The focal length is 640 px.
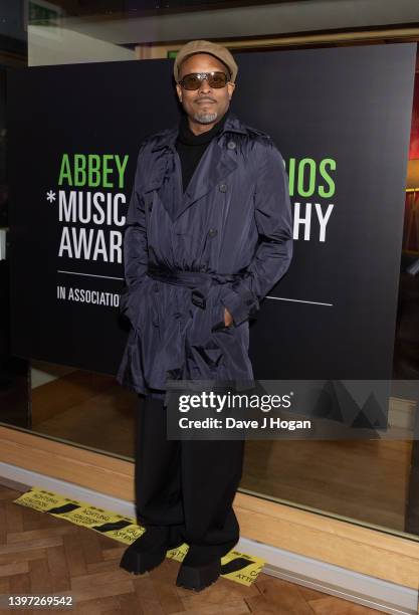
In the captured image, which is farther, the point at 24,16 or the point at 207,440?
the point at 24,16

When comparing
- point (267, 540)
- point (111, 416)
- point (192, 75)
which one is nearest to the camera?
point (192, 75)

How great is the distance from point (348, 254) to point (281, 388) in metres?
0.56

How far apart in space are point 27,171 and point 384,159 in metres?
1.59

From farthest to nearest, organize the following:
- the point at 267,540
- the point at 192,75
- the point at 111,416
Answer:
the point at 111,416
the point at 267,540
the point at 192,75

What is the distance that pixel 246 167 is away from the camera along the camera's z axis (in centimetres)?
209

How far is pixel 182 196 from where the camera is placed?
2096 mm

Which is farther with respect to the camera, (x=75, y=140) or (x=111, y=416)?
(x=111, y=416)

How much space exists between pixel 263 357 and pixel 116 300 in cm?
69

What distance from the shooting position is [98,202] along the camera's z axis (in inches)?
104

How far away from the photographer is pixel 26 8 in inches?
116

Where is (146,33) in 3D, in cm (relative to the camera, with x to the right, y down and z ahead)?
(-29, -127, 298)

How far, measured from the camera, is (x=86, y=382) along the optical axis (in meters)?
3.48

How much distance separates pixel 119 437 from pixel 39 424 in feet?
1.40

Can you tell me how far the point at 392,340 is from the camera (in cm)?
220

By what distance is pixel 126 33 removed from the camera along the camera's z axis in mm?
2945

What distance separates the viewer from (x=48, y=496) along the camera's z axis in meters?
2.96

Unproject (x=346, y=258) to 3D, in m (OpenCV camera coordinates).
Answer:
(0.48, -0.17, 2.24)

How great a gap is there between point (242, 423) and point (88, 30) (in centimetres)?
189

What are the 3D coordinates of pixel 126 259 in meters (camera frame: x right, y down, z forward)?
(-0.30, -0.17, 2.30)

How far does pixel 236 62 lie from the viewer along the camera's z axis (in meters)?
2.30

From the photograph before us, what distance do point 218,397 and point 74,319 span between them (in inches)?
35.7

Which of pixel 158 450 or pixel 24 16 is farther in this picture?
pixel 24 16
